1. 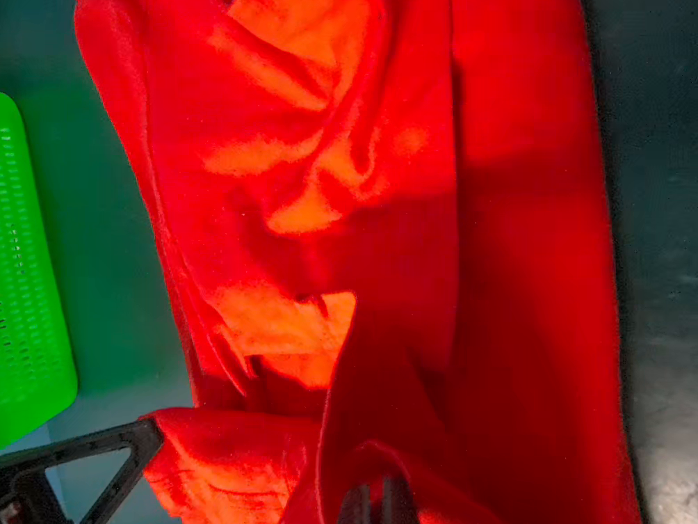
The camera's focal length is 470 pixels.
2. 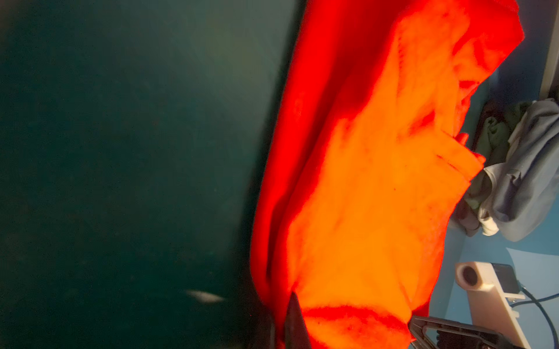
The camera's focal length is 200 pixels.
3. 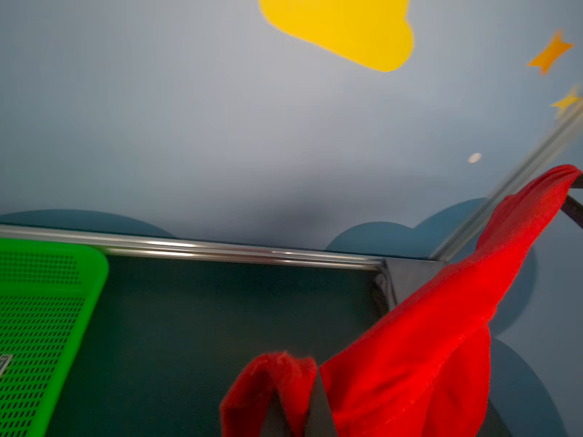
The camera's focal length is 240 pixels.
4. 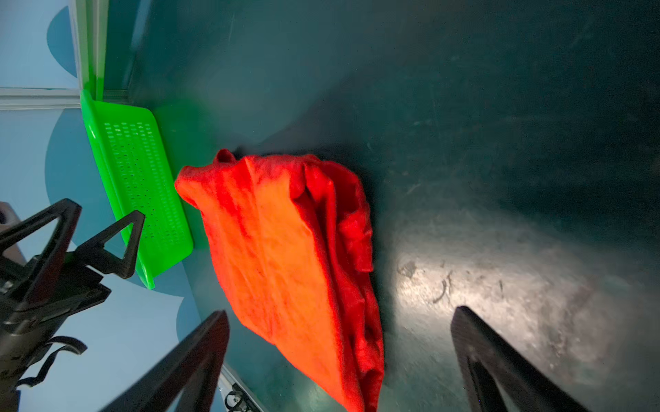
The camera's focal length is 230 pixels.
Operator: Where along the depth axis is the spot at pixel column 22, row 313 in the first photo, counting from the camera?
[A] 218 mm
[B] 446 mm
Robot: B
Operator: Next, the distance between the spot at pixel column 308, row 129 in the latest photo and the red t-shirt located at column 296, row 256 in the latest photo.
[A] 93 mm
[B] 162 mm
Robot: A
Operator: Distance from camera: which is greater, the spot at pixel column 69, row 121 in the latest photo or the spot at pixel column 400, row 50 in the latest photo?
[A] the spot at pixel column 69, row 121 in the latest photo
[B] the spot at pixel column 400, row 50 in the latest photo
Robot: A
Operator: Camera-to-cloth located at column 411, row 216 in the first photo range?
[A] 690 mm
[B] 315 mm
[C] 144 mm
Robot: C
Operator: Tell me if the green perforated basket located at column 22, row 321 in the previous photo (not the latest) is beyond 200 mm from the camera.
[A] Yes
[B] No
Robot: A
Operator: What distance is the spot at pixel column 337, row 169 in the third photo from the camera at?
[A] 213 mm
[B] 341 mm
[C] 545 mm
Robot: C
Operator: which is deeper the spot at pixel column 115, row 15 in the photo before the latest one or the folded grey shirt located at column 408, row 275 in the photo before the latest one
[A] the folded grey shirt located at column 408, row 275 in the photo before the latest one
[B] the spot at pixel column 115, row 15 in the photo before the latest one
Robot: A
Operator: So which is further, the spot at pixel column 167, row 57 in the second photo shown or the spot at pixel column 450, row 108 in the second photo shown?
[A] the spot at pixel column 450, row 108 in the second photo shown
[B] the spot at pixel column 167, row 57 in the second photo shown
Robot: A
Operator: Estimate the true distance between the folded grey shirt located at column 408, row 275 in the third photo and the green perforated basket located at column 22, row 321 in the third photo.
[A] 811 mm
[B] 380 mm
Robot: A
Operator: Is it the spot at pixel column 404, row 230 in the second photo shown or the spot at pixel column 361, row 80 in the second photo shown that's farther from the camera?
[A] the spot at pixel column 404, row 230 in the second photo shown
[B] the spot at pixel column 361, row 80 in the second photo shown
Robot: A
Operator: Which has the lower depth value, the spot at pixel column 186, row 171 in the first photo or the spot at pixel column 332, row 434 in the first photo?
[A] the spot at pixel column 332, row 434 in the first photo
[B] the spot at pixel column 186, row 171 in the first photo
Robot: A
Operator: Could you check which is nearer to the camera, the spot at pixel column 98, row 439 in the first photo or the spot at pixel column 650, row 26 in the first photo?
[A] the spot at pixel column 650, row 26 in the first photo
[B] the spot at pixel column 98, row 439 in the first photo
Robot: A
